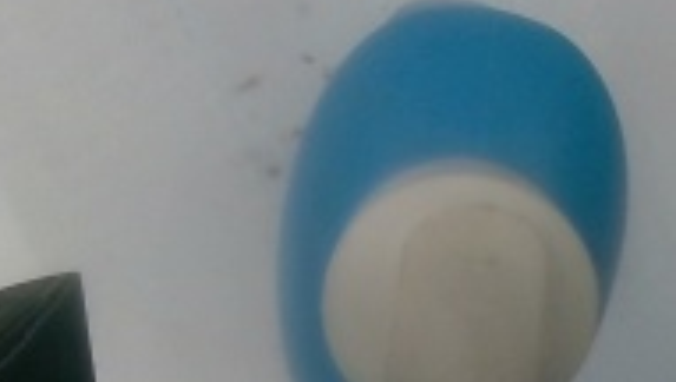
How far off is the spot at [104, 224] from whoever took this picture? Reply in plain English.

The camera is separated from the spot at [104, 224] by 29.3 cm.

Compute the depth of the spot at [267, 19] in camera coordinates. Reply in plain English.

The distance from the camera to the spot at [267, 19] is 27.1 cm.

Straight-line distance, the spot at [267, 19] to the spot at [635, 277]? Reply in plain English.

distance from the spot at [267, 19] to the spot at [635, 277] is roughly 16.3 cm

